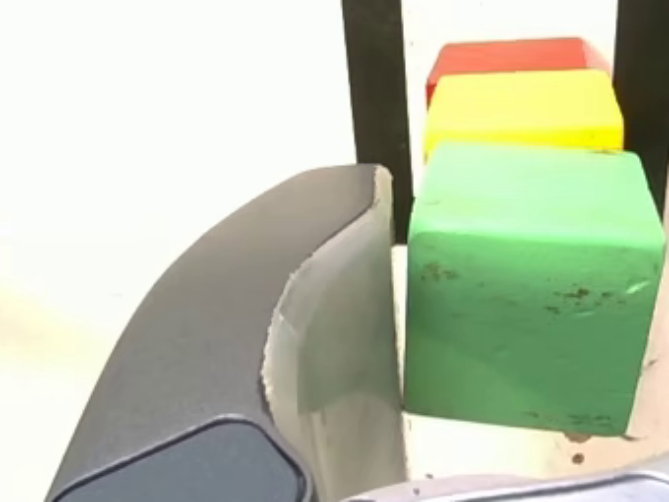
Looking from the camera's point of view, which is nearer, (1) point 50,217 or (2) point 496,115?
(2) point 496,115

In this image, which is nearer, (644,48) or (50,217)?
(644,48)

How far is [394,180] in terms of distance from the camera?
253 mm

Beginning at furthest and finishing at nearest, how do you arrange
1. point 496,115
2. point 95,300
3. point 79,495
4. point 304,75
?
point 95,300 → point 304,75 → point 496,115 → point 79,495

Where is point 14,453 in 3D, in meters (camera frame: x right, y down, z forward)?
(-0.148, 0.094, 0.366)

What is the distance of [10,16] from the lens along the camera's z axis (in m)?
0.257

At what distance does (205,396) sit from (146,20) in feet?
0.643

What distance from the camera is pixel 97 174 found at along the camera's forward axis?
0.917 feet

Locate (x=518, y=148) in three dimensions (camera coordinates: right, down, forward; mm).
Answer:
(35, -20, 145)

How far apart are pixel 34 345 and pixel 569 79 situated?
24.8 cm

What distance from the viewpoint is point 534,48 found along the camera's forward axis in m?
0.212

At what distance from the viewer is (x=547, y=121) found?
157 mm

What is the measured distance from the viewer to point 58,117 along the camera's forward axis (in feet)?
0.891

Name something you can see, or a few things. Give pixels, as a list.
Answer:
- green cube (528,288)

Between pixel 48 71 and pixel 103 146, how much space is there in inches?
1.19

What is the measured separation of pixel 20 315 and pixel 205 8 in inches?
6.21

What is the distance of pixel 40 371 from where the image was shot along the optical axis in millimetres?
335

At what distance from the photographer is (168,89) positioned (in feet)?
0.842
